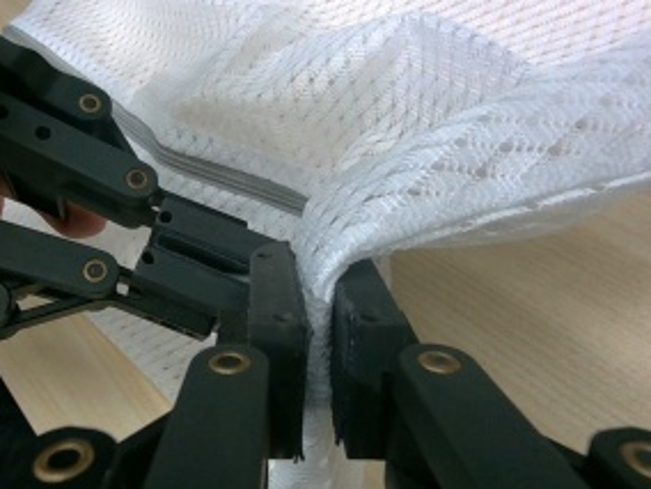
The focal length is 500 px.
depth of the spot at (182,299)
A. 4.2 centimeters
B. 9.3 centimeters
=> B. 9.3 centimeters
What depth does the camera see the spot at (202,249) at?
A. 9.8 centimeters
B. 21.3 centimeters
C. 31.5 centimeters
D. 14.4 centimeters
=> A. 9.8 centimeters
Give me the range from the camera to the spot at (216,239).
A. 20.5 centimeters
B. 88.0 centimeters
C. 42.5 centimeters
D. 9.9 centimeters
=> D. 9.9 centimeters
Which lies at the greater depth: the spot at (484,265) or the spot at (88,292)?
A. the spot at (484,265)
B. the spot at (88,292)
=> A. the spot at (484,265)
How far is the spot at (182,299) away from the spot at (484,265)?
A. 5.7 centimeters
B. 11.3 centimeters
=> B. 11.3 centimeters
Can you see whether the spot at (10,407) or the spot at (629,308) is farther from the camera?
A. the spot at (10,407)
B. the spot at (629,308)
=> A. the spot at (10,407)
